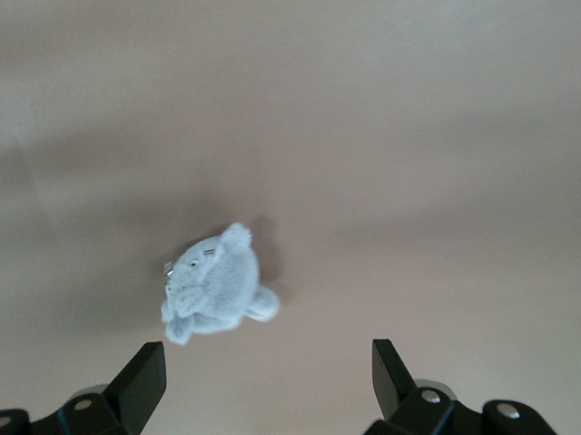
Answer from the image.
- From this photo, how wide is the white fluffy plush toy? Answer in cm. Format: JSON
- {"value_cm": 10.0}
